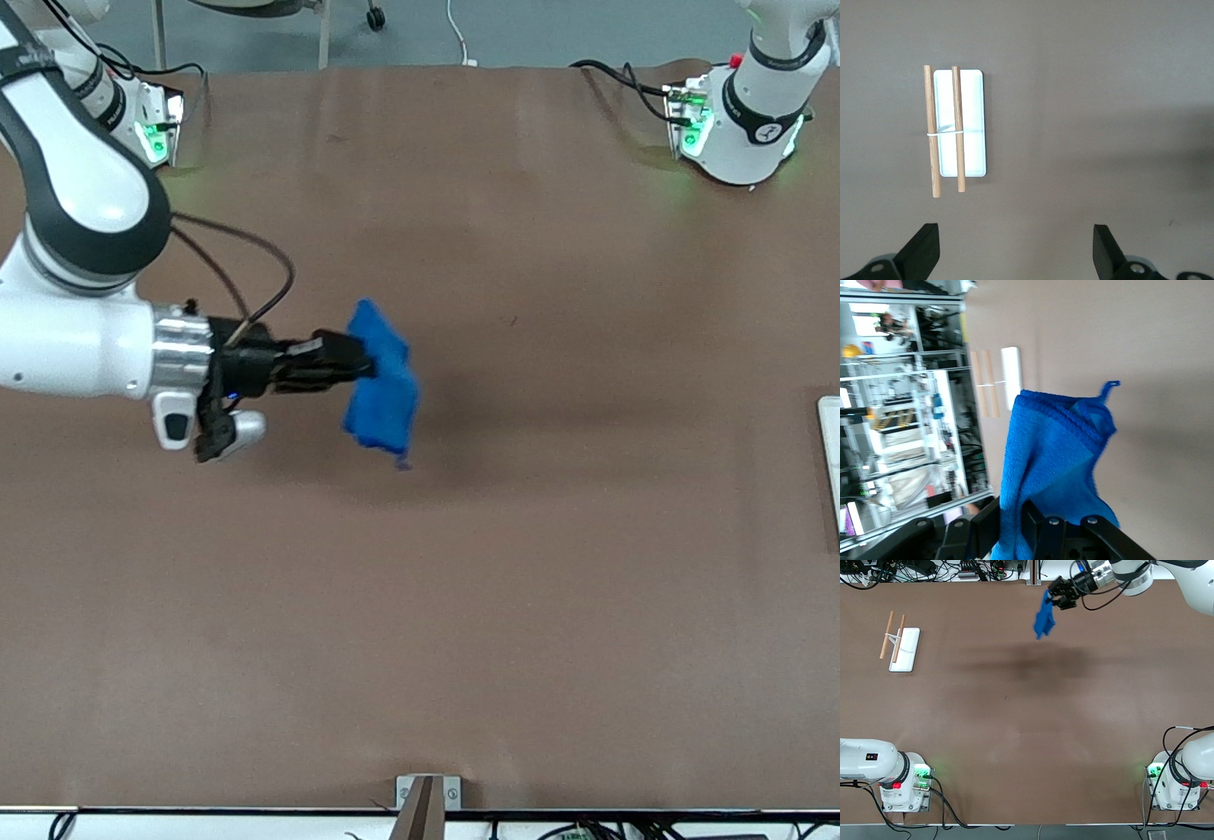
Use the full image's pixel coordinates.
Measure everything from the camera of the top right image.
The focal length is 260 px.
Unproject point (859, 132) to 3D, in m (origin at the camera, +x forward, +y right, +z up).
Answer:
(0.615, -0.388, 0.017)

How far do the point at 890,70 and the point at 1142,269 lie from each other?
2.081 feet

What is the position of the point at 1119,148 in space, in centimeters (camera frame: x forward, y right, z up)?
(60.9, 21.6, -2.0)

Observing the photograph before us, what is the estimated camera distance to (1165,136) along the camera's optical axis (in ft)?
1.977

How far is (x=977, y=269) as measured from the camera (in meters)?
0.670

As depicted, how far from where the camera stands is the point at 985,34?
22.54 inches

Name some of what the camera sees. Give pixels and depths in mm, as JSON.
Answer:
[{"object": "rack", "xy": [959, 128], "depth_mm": 501}]

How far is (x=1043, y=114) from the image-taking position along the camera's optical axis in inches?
23.60

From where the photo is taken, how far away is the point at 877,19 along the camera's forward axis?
57.2 centimetres

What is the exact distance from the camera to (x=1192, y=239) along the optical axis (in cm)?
64.5

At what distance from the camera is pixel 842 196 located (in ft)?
2.107

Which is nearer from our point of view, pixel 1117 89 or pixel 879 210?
pixel 1117 89

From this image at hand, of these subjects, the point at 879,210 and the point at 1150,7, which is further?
the point at 879,210

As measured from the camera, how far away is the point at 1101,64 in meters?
0.578

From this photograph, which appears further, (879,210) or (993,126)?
(879,210)

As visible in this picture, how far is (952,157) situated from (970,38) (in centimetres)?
26.9

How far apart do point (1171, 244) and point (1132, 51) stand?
1.574ft

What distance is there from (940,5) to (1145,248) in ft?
2.446
